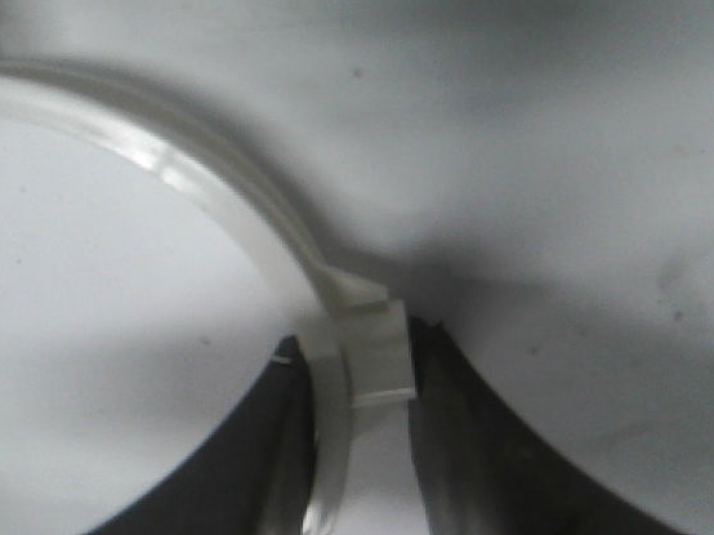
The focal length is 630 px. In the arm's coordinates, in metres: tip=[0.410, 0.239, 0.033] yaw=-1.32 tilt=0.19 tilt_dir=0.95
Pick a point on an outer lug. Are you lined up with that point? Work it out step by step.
Outer lug: pixel (373, 348)
Going straight down, the gripper lands at: (372, 384)
Gap right in the picture ≈ 0.001 m
Gap up in the picture ≈ 0.008 m
Picture right, in the arm's axes = (cos(yaw), sin(yaw)) = (cos(-1.32), sin(-1.32)) = (0.248, -0.969)
Picture up, in the arm's axes = (-sin(yaw), cos(yaw)) = (0.969, 0.248)
Move = gap right * picture right + gap up * picture up = 0.001 * (0.248, -0.969) + 0.008 * (0.969, 0.248) = (0.008, 0.001) m
New position = tip + move = (0.410, 0.239) + (0.008, 0.001) = (0.418, 0.240) m
Length of the move = sqrt(0.008^2 + 0.001^2) = 0.008 m
Lined up (within 0.02 m)? 0.008 < 0.02, so yes
